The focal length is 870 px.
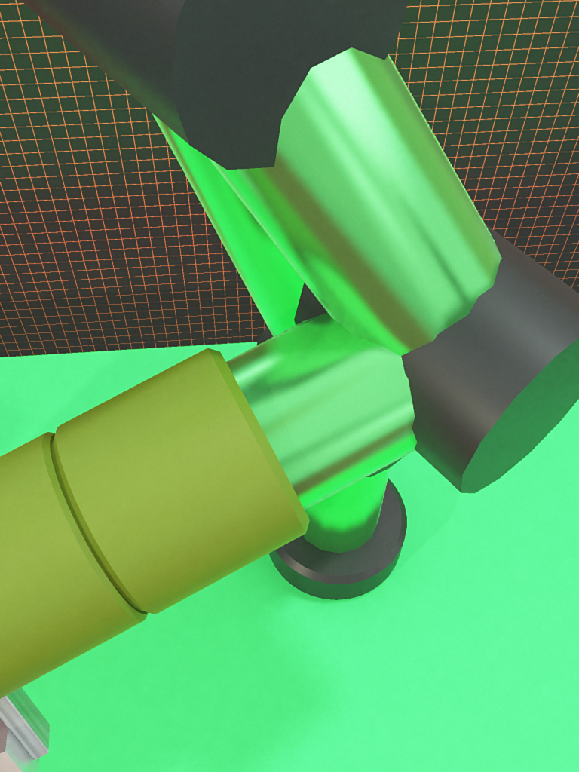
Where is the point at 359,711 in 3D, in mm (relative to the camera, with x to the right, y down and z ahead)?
(43, 199, 531)

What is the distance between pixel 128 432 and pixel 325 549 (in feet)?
1.043

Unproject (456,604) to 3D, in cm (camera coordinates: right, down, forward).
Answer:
(11.0, 14.4, 57.0)

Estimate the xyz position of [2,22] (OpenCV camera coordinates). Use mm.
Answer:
(-203, -257, 612)

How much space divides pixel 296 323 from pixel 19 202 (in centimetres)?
53.4

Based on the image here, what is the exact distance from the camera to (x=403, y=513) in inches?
22.47

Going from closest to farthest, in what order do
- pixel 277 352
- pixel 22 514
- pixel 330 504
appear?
1. pixel 22 514
2. pixel 277 352
3. pixel 330 504

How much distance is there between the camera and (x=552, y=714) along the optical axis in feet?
1.744

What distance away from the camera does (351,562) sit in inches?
21.60

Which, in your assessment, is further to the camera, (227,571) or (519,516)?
(519,516)

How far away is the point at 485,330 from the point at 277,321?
10.6cm

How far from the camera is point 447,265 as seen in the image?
24.2cm

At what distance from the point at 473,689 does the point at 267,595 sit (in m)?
0.142

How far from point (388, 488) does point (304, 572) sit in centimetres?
8.1

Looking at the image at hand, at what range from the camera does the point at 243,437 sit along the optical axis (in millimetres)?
249

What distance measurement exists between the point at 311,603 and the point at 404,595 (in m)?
0.062

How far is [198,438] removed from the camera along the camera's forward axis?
250mm

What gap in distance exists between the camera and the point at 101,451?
25.3 centimetres

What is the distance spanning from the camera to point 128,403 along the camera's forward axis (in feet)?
0.863

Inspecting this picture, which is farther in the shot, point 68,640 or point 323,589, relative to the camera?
point 323,589

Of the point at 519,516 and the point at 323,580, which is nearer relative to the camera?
the point at 323,580

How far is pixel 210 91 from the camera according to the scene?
185 millimetres

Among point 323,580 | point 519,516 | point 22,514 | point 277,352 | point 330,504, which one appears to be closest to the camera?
point 22,514
